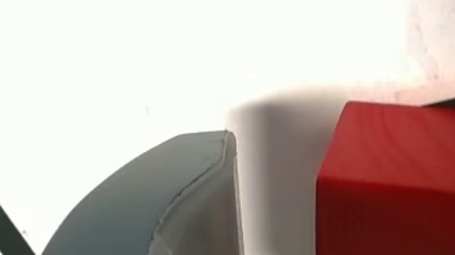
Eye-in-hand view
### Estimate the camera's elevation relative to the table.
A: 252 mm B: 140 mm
B

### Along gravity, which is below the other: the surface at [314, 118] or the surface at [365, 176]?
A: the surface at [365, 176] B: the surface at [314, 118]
B

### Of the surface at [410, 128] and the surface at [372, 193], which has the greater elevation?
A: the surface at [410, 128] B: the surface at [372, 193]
B

